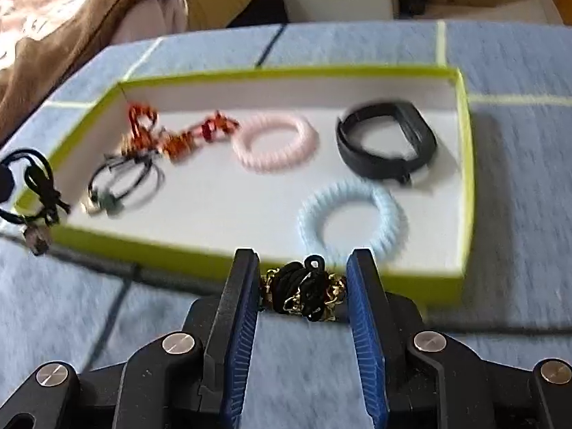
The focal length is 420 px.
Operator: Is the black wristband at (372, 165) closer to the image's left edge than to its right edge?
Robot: no
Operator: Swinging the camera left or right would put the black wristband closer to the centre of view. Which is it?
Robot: right
